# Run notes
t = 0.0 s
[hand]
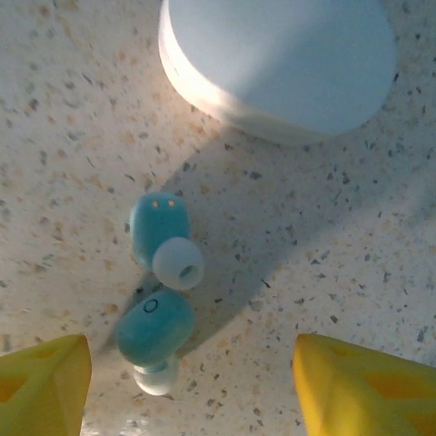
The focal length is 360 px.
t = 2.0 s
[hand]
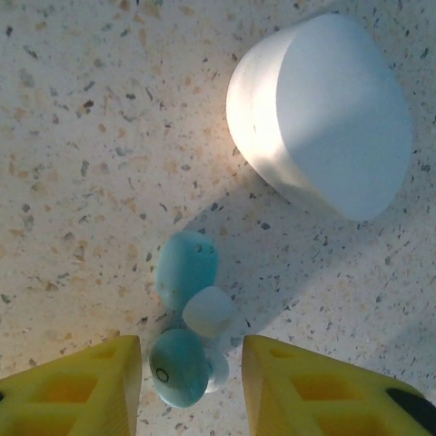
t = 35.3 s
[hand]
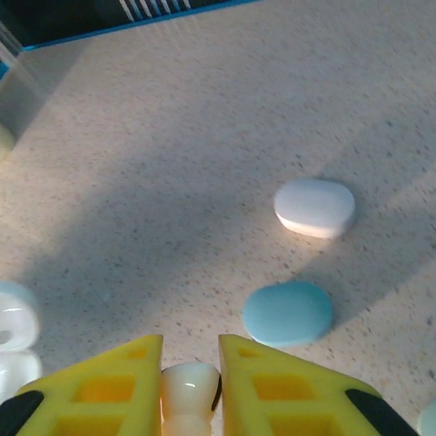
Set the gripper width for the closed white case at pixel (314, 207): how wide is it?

My estimate is 59 millimeters.

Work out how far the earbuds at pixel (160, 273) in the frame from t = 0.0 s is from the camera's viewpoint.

It's 84 millimeters away.

